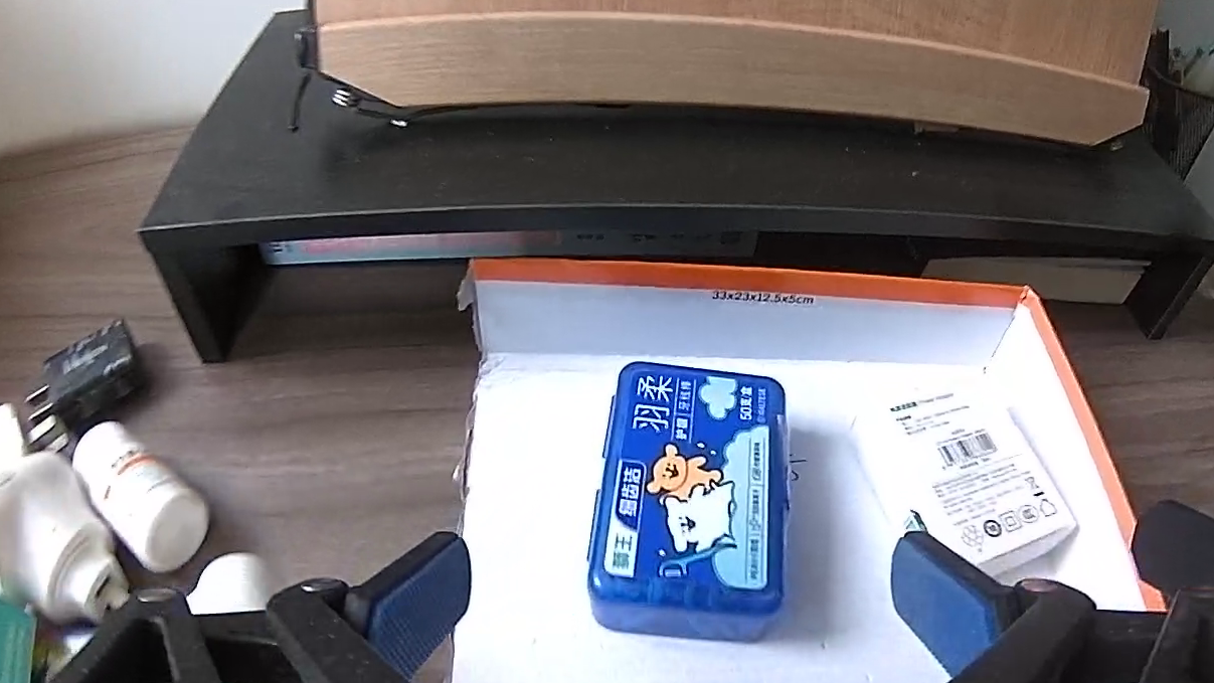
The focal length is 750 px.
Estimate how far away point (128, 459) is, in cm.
20.9
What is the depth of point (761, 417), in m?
0.25
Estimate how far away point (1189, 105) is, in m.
0.40
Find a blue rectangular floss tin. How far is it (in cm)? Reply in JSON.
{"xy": [689, 526], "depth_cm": 22.1}
